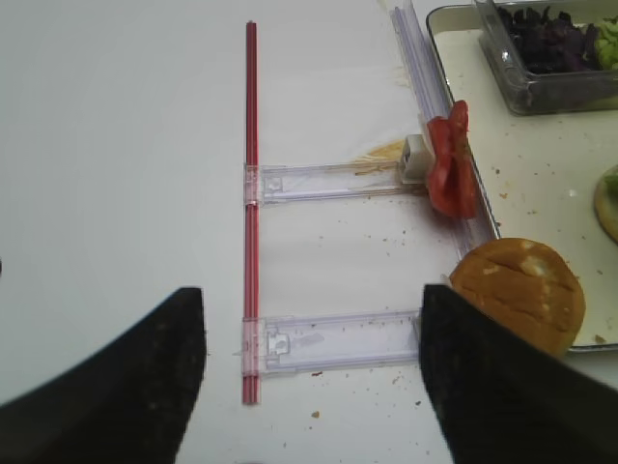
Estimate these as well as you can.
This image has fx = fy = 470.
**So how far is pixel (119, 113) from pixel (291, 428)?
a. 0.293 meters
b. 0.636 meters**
a.

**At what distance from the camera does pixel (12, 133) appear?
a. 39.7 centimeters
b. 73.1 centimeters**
a.

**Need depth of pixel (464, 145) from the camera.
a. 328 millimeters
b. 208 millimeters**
a.

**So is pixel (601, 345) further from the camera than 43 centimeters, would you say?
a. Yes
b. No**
b.

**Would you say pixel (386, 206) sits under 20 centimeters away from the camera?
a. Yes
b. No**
b.

